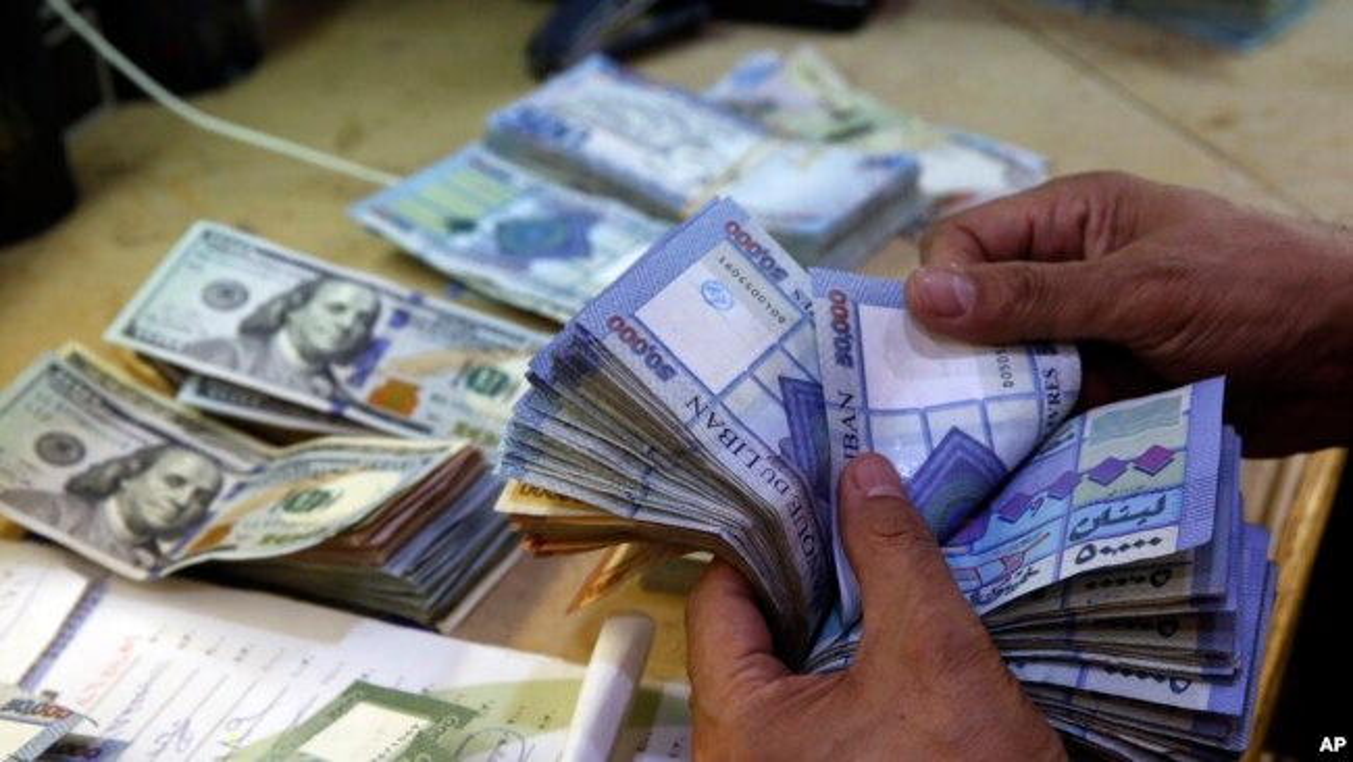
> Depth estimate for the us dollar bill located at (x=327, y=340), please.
77.3 cm.
